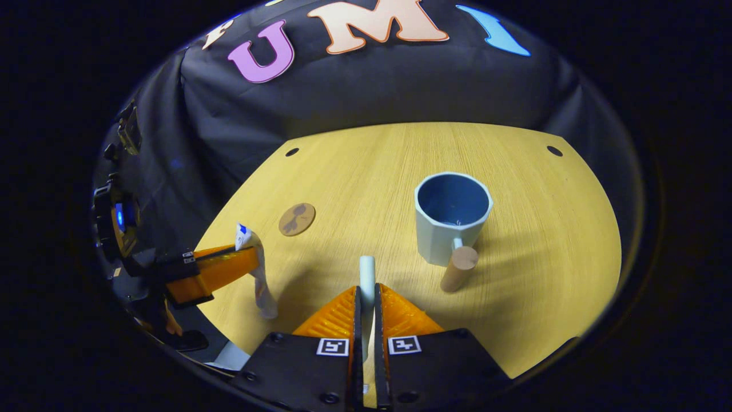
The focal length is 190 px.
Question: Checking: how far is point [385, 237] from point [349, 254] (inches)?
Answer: Approx. 2.4 in

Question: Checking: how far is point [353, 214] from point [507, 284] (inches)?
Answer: Approx. 10.8 in

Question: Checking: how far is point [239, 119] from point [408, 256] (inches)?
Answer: Approx. 31.0 in

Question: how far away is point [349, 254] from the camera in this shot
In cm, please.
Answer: Approx. 26.3 cm

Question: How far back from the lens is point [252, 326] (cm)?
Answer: Approx. 19.8 cm

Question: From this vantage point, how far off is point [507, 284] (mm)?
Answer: Approx. 163 mm

